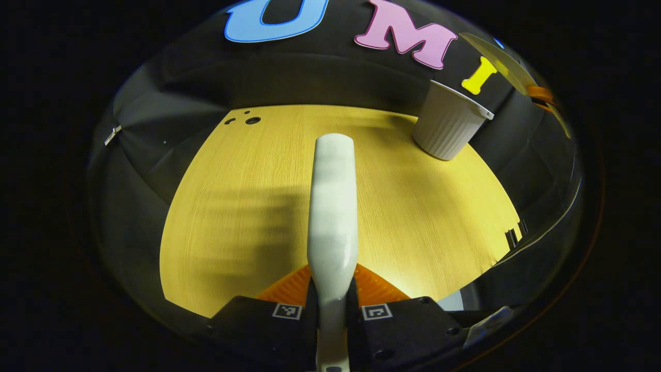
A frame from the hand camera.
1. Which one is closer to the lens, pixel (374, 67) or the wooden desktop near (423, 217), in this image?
The wooden desktop near (423, 217)
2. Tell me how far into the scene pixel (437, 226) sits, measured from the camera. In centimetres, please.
25.5 centimetres
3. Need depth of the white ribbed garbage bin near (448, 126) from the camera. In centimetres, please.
30.3 centimetres
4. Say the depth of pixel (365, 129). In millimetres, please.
424 millimetres
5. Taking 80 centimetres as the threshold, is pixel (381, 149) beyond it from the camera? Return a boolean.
False
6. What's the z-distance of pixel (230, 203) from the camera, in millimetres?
236 millimetres
